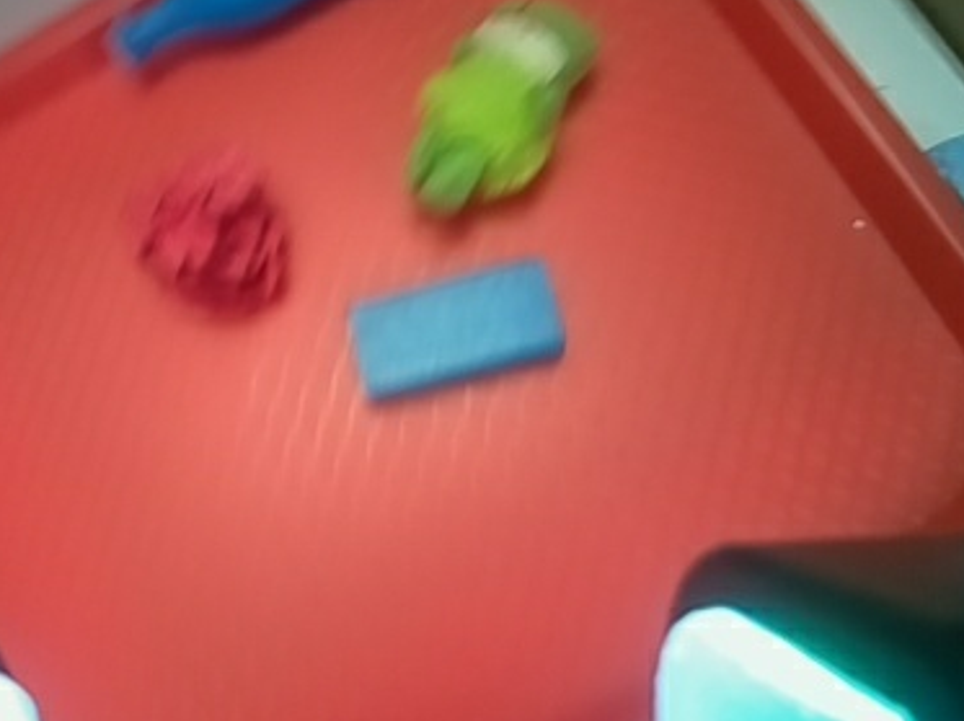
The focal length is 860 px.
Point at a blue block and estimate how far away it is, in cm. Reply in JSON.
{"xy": [489, 321], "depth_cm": 25.8}
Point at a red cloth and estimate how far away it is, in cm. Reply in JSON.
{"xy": [213, 244], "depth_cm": 26.0}
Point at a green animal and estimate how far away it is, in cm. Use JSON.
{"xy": [494, 102], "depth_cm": 25.3}
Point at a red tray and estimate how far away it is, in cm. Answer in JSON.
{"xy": [329, 642], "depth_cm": 26.1}
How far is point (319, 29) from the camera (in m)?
0.30
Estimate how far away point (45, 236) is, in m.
0.30
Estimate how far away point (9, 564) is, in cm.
28.1
